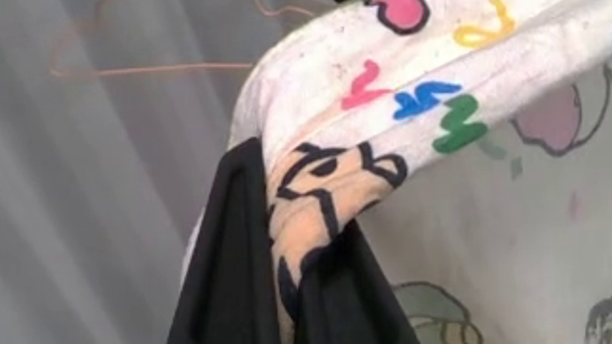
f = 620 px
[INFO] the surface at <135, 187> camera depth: 1.33 m
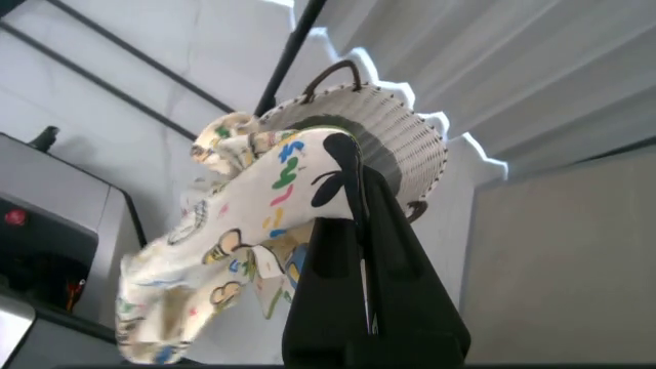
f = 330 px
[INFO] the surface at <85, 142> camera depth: 0.87 m
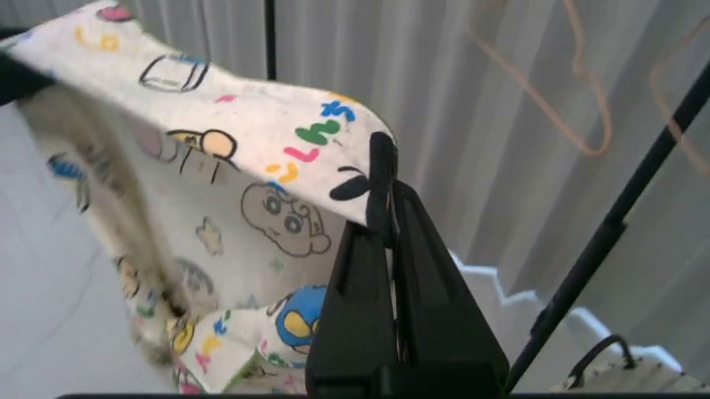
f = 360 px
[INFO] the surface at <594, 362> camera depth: 0.63 m
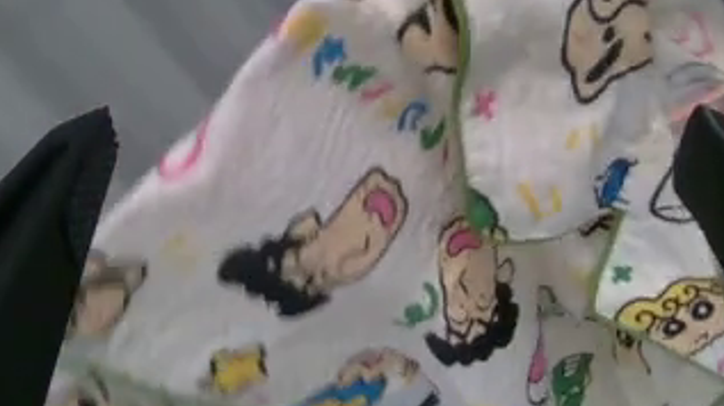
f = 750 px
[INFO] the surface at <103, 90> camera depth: 1.28 m
